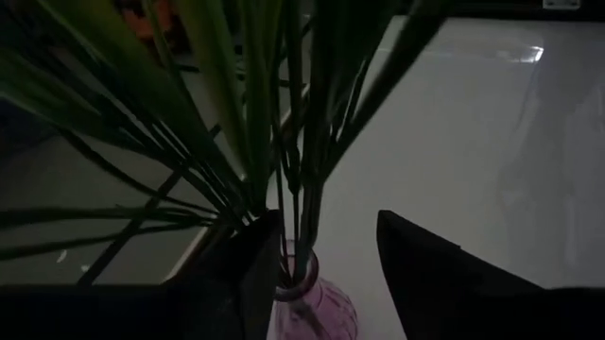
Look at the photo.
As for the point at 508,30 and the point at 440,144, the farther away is the point at 508,30.
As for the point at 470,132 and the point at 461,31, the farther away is the point at 461,31.
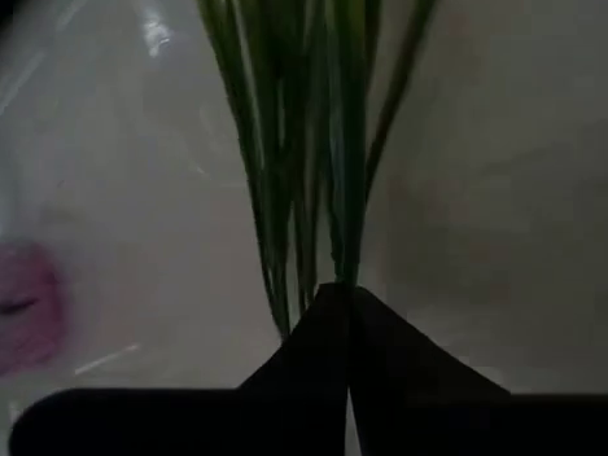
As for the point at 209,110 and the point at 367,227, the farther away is the point at 209,110.
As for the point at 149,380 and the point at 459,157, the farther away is the point at 149,380.
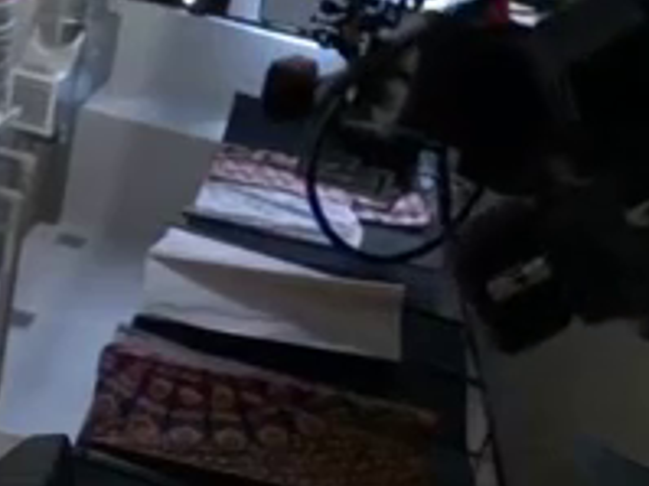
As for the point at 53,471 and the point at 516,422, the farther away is the point at 516,422.
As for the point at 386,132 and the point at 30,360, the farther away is the point at 30,360.
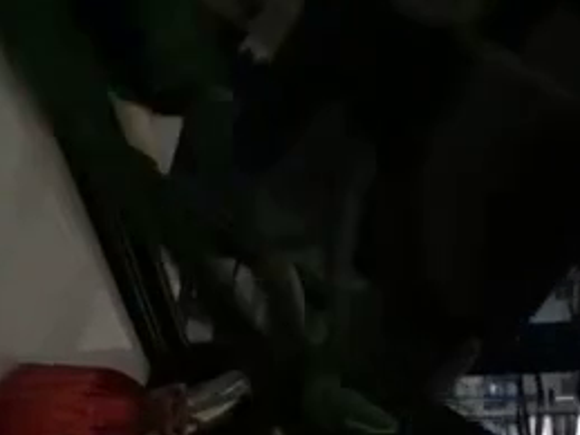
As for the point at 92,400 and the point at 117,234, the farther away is the point at 117,234.
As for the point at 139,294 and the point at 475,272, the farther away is the point at 139,294.
